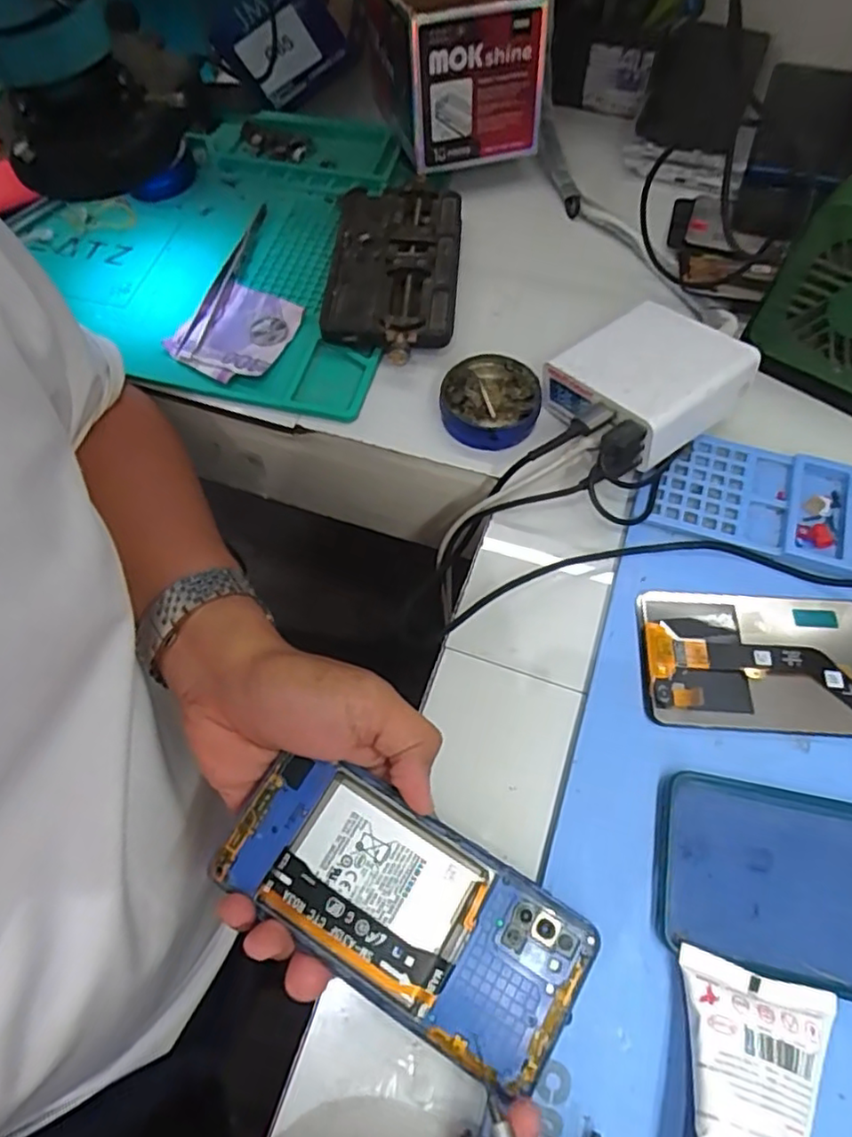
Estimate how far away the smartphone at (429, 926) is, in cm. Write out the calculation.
Opposite edges: (250, 800), (567, 1024)
Real size parallel to the image plane ≈ 16.4 cm
Size in pixels = √((567 - 250)² + (1024 - 800)²) = 388 px
Focal length ≈ 630 px
Distance = focal length · real size / size in pixels = 630 · 16.4 / 388 = 26.6 cm
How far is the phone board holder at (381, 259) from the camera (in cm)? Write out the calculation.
Opposite edges: (406, 186), (406, 356)
Real size parallel to the image plane ≈ 12.0 cm
Size in pixels = 356 - 186 = 170 px
Distance = focal length · real size / size in pixels = 630 · 12.0 / 170 = 44.5 cm
